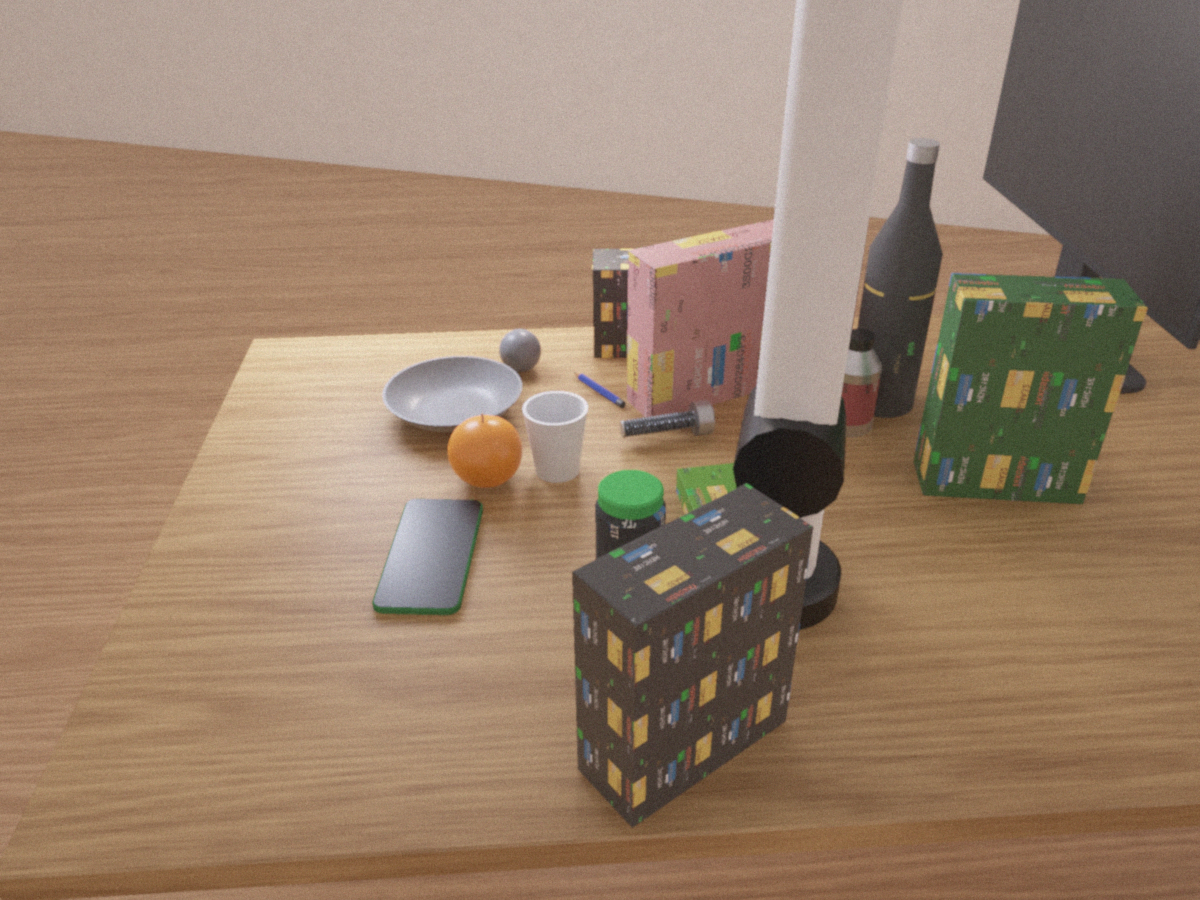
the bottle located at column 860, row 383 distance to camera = 41.6in
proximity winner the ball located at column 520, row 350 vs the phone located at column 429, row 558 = the phone
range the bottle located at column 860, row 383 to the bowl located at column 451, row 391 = 18.5in
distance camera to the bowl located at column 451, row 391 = 46.3in
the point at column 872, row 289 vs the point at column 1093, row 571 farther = the point at column 872, row 289
